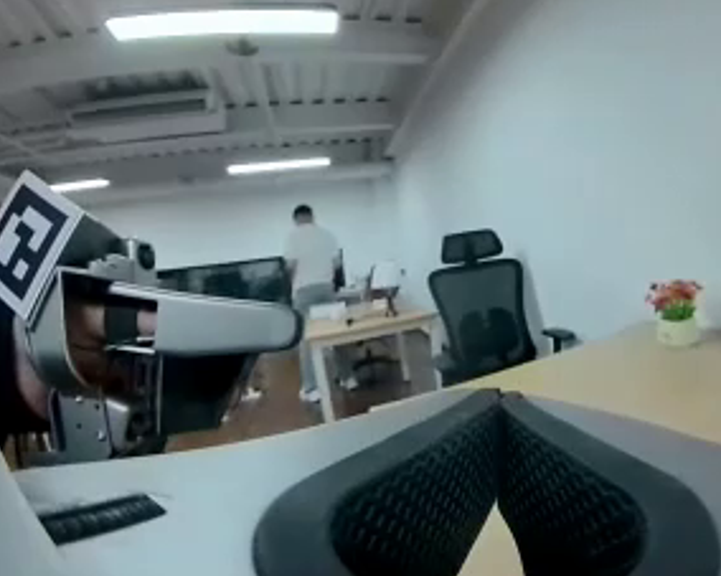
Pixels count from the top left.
From the viewpoint of this photo, the surface at 389,29 is 3.6m away.
Between the surface at 562,44 and the surface at 448,26, the one more in the foreground is the surface at 562,44.
In camera coordinates, the surface at 272,49 has a depth of 3.6m.
Between the surface at 719,26 and the surface at 602,135, the lens is nearest to the surface at 719,26.
The range from the camera to the surface at 646,285 is 1.6m.
The surface at 272,49 and the surface at 719,26 are 3.9m apart.
The surface at 646,285 and the surface at 389,29 sit about 3.6m from each other.
